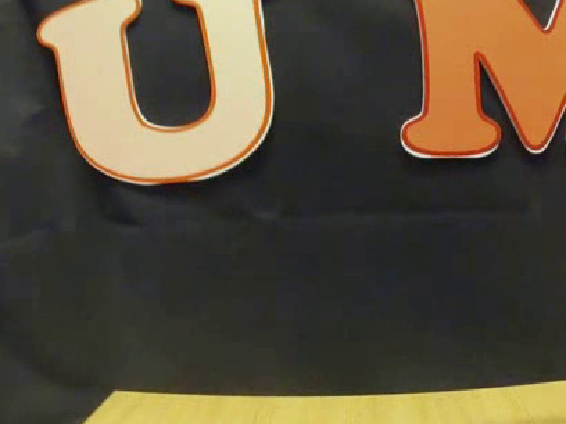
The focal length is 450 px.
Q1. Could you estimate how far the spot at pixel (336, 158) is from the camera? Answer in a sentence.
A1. Measured from the camera, the spot at pixel (336, 158) is 52 cm away.

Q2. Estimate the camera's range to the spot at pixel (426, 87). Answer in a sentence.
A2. Looking through the camera, the spot at pixel (426, 87) is about 48 cm away.

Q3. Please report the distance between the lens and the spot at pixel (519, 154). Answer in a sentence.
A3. From the viewpoint of this photo, the spot at pixel (519, 154) is 49 cm away.

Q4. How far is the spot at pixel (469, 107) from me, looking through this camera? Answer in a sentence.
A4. The camera sees the spot at pixel (469, 107) at a depth of 48 cm.

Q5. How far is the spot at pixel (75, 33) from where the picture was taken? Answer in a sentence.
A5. The photo places the spot at pixel (75, 33) at a depth of 52 cm.

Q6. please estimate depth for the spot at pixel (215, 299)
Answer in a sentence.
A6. The camera sees the spot at pixel (215, 299) at a depth of 60 cm.

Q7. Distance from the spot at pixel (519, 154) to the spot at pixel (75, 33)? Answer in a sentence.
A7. The spot at pixel (519, 154) lies at a distance from the spot at pixel (75, 33) of about 60 cm.

